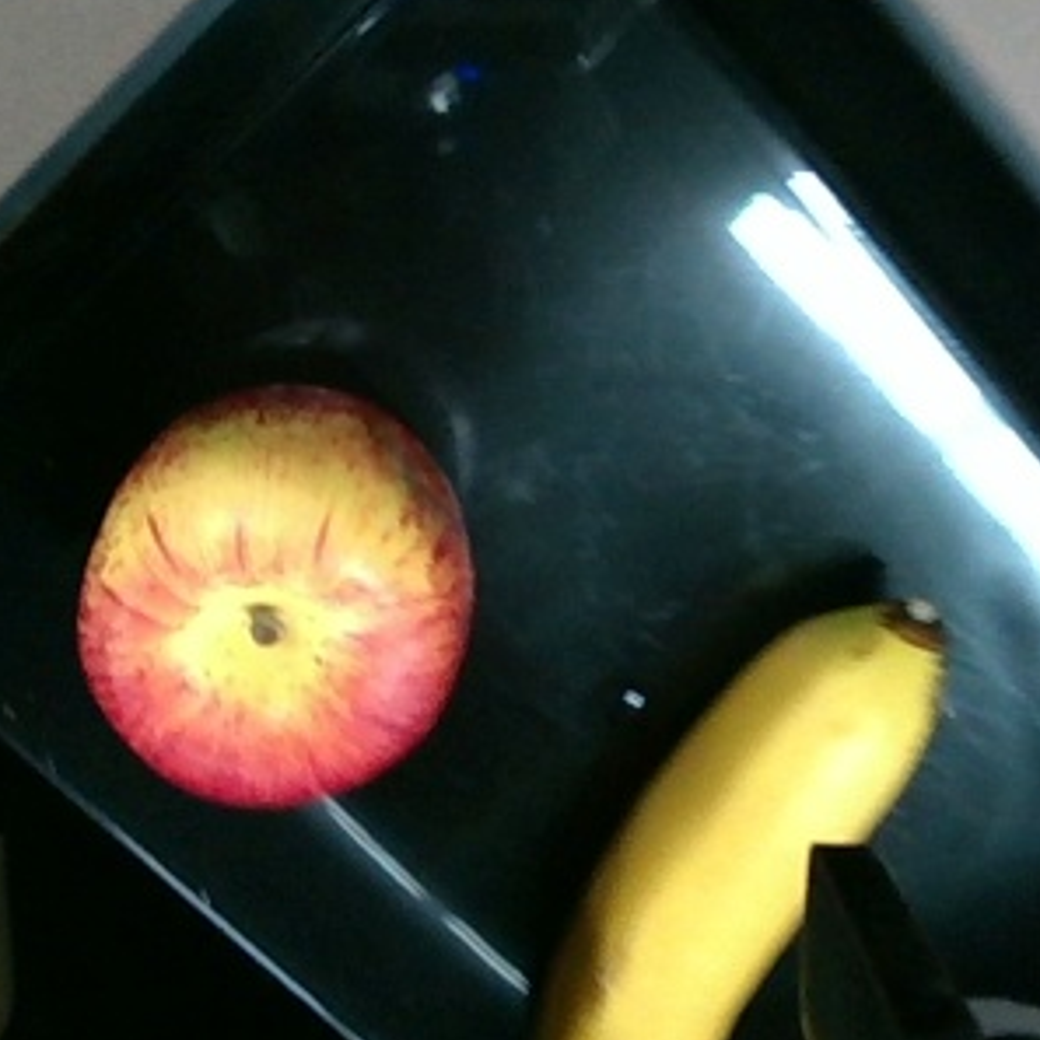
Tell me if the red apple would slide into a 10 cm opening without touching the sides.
Yes.
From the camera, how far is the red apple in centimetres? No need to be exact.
About 22 cm.
